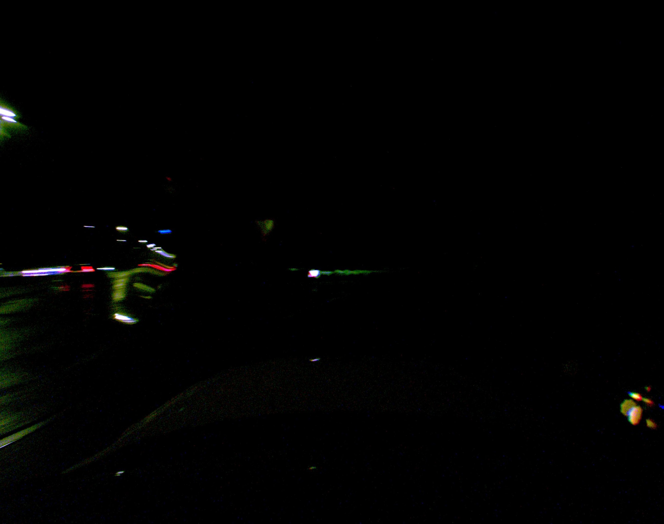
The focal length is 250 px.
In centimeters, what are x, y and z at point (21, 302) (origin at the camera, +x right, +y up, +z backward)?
(-1242, -164, -979)

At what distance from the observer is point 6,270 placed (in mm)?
21544

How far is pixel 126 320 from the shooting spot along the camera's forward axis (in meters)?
6.44

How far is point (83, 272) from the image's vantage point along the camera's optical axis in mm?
20487

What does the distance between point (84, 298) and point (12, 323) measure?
519cm

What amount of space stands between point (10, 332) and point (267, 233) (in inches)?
254

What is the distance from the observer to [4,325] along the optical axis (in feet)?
20.6

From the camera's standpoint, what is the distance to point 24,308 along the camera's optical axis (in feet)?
28.0

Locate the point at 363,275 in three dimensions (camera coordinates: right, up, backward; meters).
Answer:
(2.21, -1.23, -20.70)

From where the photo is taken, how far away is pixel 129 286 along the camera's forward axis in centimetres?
541

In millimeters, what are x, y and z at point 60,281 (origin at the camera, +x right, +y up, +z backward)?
(-21886, -1632, -19673)

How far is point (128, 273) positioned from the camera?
5.51 metres

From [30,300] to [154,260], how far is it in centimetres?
3322

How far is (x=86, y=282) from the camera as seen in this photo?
2045 cm

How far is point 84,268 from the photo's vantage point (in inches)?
812
